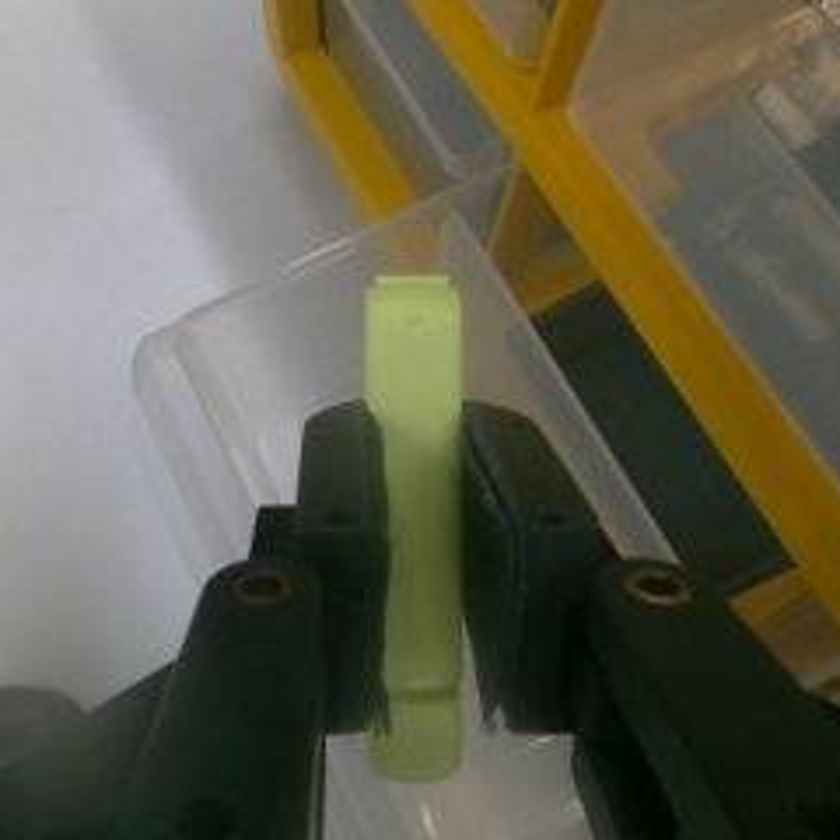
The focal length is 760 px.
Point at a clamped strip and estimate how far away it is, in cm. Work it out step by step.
Pixel: (414, 509)
Endpoints: (412, 274), (417, 782)
Span in pixels = sqrt((417 - 412)^2 + (782 - 274)^2) = 508 px
Actual span: about 6.5 cm
Distance = focal length * actual span / span in pixels = 760 * 6.5 / 508 = 9.7 cm
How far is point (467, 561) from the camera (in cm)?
8.6
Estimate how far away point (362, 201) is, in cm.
25.7
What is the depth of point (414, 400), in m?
0.09
